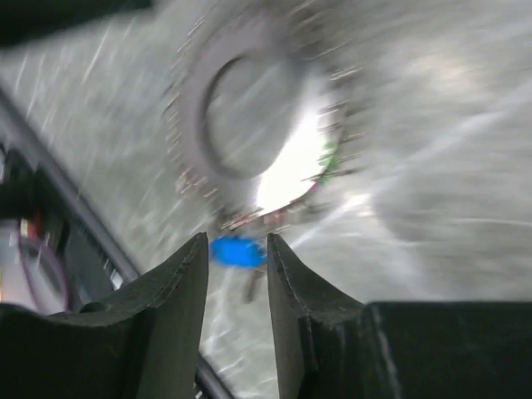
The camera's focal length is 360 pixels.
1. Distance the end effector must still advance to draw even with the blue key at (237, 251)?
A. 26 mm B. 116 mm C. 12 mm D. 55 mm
D. 55 mm
